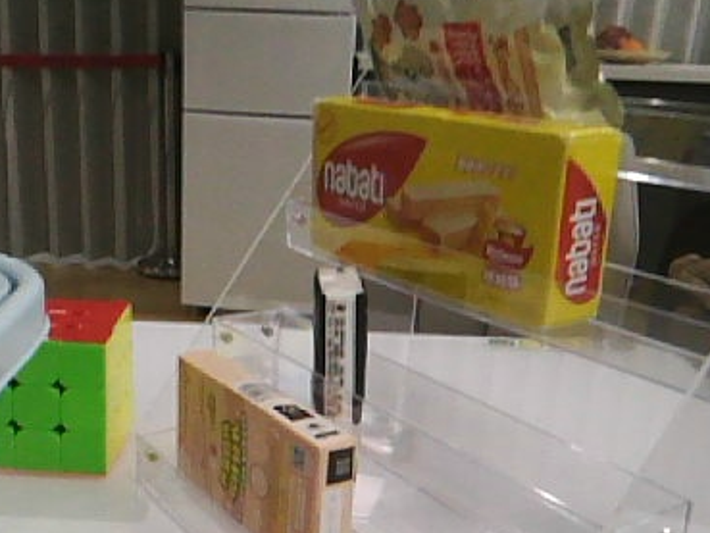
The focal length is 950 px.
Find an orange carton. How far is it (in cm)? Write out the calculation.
Pixel: (480, 208)
Edge pixels: (450, 294), (470, 112)
Size in pixels = √((470 − 450)² + (294 − 112)²) = 183 px
True size ≈ 9.2 cm
Depth = focal length × true size ÷ size in pixels = 950 × 9.2 ÷ 183 = 47.8 cm
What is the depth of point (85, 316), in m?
0.625
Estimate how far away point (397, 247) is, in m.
0.529
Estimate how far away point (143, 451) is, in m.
0.612
